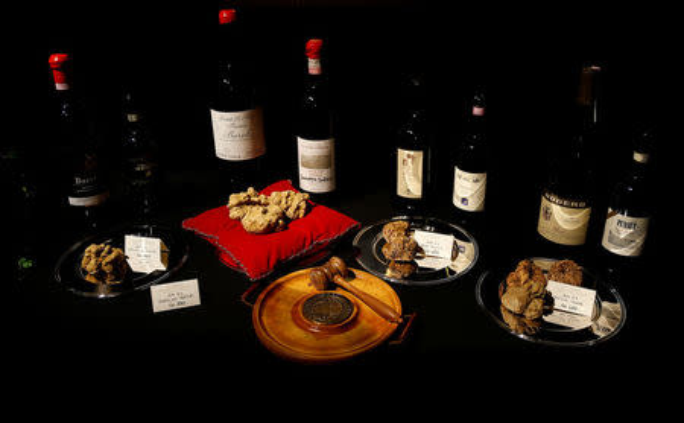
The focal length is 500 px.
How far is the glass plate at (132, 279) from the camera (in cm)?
105.6
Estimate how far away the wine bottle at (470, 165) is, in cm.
111.6
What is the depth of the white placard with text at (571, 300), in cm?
89.6
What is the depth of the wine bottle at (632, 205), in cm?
94.6
